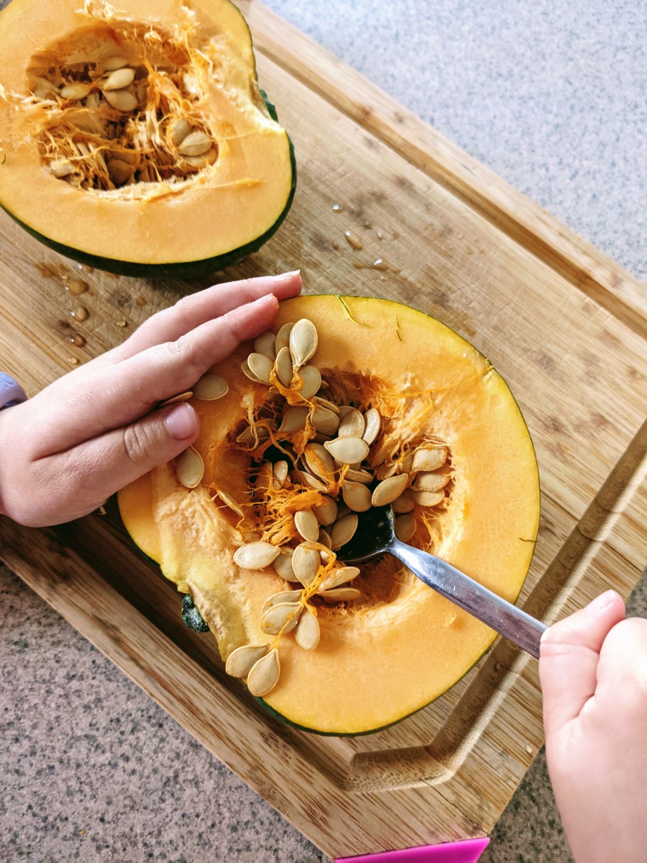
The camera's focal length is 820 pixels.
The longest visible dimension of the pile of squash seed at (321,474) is 13.9 cm.
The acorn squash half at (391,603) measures 15.3 cm across.
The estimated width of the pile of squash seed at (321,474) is 9.9 cm.
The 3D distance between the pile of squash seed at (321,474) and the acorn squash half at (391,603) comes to 5.5 cm.
